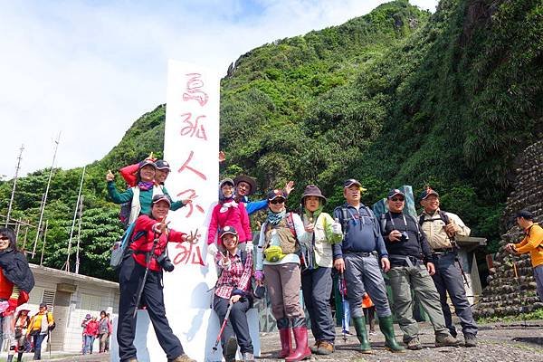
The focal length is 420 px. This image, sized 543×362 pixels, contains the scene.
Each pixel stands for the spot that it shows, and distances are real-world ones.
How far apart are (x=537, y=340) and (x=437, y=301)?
1631 millimetres

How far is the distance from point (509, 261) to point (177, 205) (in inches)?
363

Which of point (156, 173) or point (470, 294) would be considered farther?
point (470, 294)

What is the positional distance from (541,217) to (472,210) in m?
5.06

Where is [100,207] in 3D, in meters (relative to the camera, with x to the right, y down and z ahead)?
(-11.39, 1.77, 27.80)

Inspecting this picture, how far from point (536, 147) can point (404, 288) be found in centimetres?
973

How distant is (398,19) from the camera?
191ft

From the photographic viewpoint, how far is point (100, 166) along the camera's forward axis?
41375 mm

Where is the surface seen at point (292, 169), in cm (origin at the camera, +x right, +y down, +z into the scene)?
(133, -71, 2609)

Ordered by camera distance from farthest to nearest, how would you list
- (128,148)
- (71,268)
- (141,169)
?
(128,148) > (71,268) > (141,169)

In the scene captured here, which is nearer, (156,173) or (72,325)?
(156,173)

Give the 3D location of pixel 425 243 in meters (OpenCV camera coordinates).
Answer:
(1.68, 0.68, 4.55)

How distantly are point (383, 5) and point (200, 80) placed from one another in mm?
62904

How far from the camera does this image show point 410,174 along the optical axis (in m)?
17.9

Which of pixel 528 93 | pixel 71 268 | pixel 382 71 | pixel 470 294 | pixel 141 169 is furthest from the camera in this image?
pixel 382 71

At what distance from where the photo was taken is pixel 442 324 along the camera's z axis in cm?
433

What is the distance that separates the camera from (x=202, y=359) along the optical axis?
4176 millimetres

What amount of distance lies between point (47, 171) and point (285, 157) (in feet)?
67.7

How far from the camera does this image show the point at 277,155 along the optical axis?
89.5ft

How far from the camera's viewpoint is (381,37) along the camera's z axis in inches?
2188

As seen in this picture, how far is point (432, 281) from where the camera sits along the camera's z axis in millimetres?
4426

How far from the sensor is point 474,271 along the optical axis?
11.9 meters

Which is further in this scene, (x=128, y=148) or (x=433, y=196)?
(x=128, y=148)
